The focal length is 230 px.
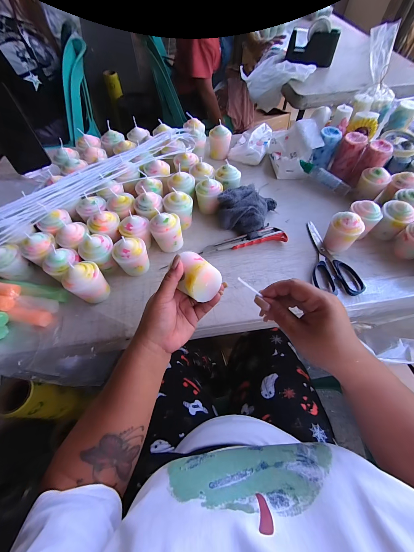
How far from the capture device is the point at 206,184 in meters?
0.48

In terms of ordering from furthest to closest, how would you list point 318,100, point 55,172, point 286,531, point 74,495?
point 318,100
point 55,172
point 74,495
point 286,531

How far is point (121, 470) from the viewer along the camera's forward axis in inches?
10.61

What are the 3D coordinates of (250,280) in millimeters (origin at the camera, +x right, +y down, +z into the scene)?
(81, 8, 433)

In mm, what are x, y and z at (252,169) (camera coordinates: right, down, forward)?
(123, -285, 620)

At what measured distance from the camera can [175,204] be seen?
1.472 feet

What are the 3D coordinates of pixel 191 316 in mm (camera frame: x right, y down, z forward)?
(-23, 58, 330)

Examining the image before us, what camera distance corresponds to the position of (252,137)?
60.2 cm

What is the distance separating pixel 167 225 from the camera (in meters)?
0.42

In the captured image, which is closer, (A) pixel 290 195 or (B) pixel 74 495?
(B) pixel 74 495

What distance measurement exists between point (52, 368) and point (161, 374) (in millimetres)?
191

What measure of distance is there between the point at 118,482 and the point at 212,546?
154 mm

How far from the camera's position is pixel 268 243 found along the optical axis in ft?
1.58

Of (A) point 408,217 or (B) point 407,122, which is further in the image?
(B) point 407,122

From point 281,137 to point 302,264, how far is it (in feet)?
1.24

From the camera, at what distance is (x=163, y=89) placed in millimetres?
1227

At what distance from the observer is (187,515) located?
18.3 cm

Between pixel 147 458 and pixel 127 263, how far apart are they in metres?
0.33

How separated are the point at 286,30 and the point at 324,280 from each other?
4.188 ft

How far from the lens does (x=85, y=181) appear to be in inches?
18.63

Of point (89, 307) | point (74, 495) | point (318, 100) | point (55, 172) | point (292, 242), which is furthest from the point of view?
point (318, 100)

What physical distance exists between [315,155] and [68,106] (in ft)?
3.60
